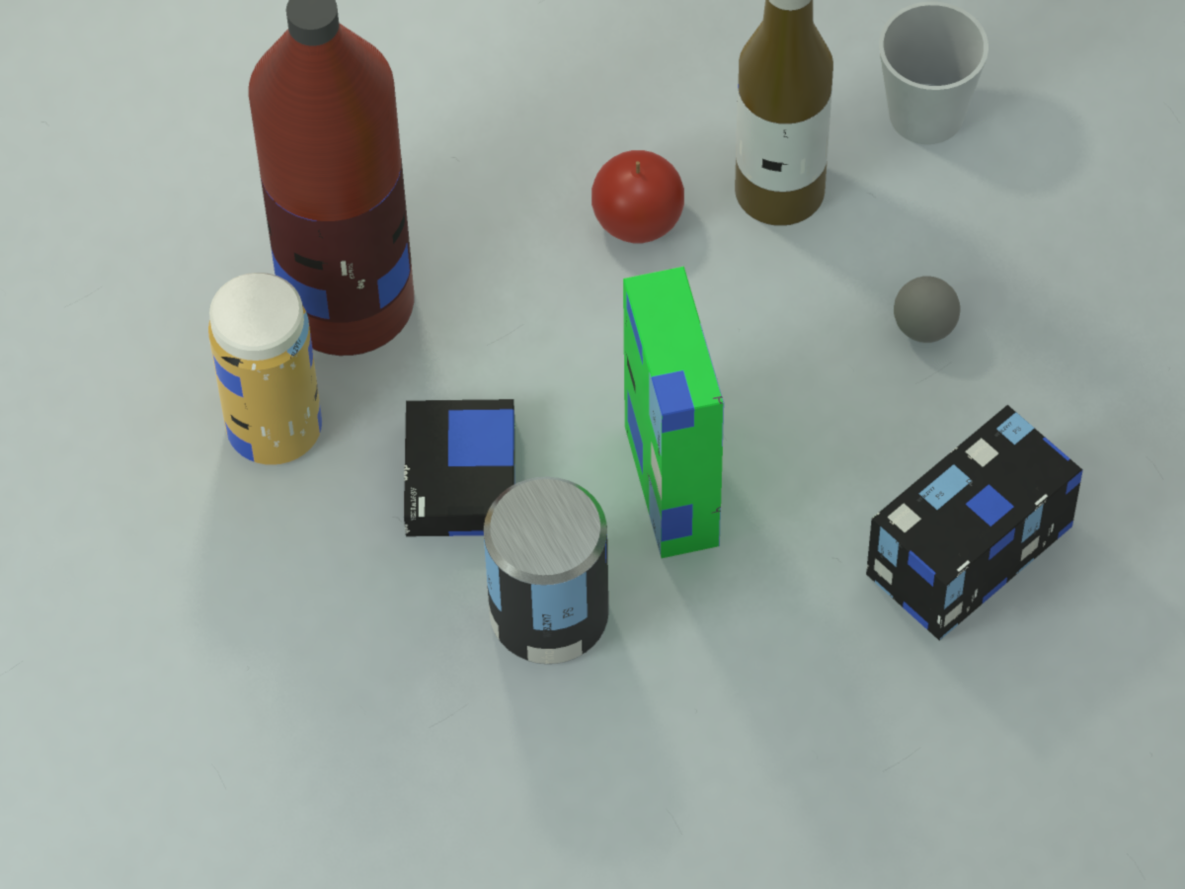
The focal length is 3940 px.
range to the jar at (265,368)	2.40 m
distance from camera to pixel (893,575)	2.42 m
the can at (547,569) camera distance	2.33 m
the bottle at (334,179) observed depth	2.37 m
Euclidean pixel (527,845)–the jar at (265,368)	0.33 m
